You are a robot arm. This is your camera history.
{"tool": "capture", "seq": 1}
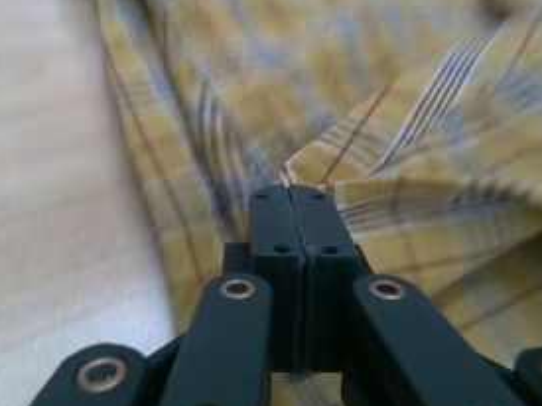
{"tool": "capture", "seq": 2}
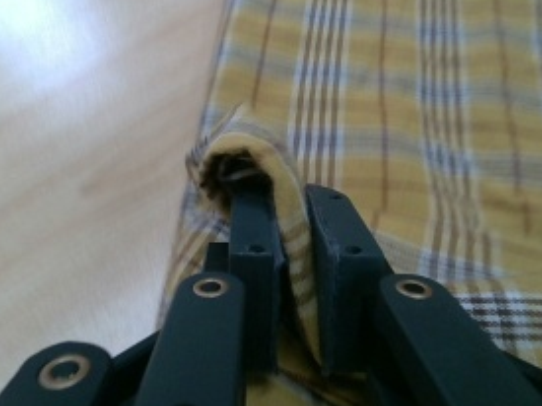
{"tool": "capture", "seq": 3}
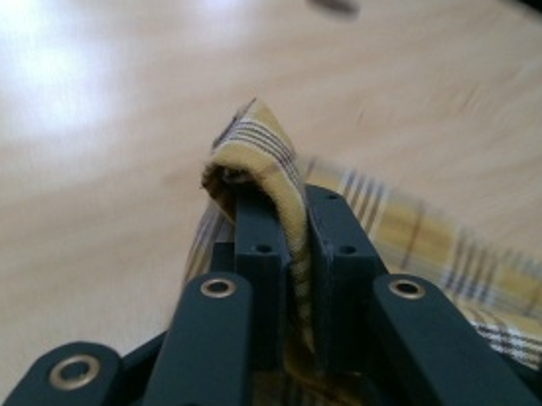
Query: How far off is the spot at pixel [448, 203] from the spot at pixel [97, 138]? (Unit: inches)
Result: 7.1 inches.
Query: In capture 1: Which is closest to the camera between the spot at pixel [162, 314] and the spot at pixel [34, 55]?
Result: The spot at pixel [162, 314].
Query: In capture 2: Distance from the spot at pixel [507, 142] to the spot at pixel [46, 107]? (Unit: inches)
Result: 7.0 inches.
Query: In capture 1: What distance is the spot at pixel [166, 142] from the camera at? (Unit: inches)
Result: 5.3 inches.
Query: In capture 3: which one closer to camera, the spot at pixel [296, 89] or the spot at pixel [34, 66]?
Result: The spot at pixel [34, 66].
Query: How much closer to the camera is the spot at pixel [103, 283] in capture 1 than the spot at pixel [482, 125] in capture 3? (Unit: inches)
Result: 7.1 inches.
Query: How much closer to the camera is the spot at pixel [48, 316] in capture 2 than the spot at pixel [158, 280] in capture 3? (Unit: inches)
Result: 1.6 inches.
